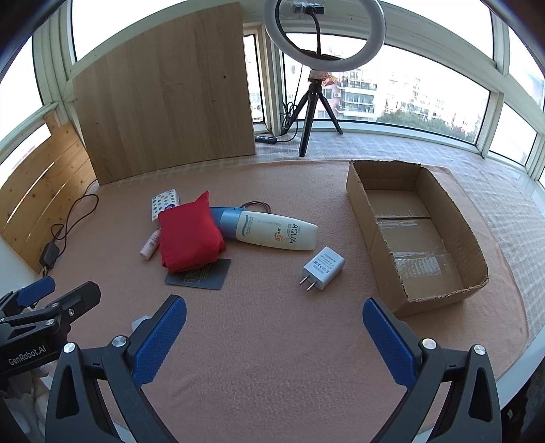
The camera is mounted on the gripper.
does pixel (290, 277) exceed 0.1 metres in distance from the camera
Yep

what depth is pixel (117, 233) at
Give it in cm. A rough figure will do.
~36 centimetres

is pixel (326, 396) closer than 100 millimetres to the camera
Nope

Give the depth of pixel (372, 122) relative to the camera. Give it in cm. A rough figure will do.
~57 centimetres

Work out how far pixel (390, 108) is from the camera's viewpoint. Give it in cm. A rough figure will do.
~52 centimetres

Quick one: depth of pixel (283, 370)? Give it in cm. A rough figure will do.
~20 centimetres

